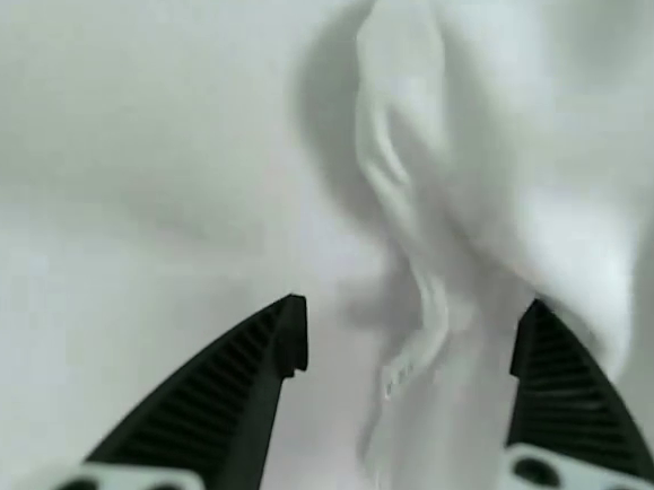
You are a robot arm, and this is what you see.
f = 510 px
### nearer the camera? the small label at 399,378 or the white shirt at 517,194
the white shirt

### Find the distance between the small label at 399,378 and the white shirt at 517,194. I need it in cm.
6.6 cm

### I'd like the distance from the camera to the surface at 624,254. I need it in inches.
5.0 in

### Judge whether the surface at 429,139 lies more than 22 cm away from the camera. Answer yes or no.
no

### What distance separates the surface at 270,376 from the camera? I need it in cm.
11.0 cm

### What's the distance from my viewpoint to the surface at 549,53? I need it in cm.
11.4 cm

